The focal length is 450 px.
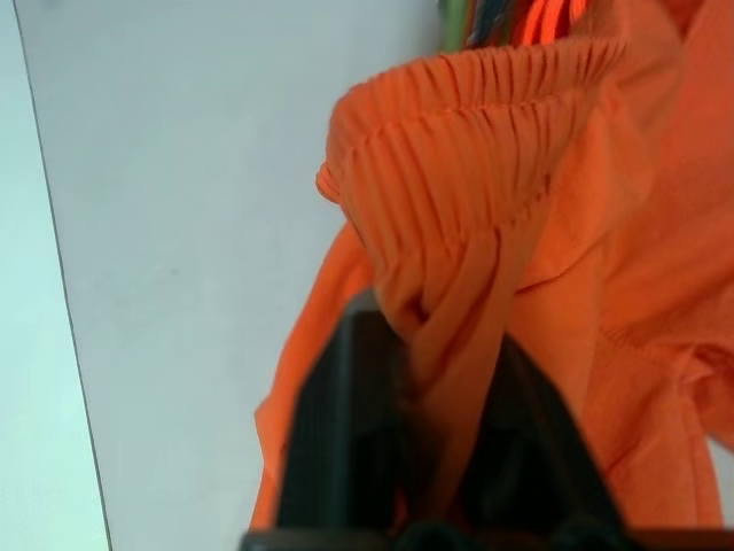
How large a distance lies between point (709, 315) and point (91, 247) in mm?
320

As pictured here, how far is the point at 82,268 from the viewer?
28.4 cm

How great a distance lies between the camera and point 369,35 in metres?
0.264

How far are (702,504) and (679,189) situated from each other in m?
0.100

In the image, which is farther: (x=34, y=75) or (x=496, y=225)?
(x=34, y=75)

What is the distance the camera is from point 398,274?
0.063m

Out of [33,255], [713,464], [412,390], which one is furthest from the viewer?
[33,255]

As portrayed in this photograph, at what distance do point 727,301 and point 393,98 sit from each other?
0.464ft

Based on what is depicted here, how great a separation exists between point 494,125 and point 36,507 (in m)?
0.300

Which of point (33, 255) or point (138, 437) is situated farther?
point (33, 255)

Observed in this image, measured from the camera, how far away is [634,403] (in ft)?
0.460

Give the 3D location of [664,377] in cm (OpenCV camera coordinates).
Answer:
(9.4, 3.1, 14.0)

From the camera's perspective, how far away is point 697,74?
6.19 inches

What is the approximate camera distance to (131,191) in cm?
29.0

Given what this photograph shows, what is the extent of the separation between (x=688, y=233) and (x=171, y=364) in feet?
0.780

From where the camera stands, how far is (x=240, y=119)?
0.277 metres

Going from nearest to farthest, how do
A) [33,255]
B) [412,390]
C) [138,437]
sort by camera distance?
[412,390], [138,437], [33,255]

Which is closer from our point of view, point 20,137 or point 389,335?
point 389,335

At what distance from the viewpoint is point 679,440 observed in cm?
13.3

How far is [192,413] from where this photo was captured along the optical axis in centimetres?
22.8

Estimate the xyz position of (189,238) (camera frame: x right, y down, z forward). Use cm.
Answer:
(-10.1, -2.2, 26.2)

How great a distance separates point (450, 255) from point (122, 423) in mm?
241

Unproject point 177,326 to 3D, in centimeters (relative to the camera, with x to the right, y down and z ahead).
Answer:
(-10.2, 2.7, 24.7)
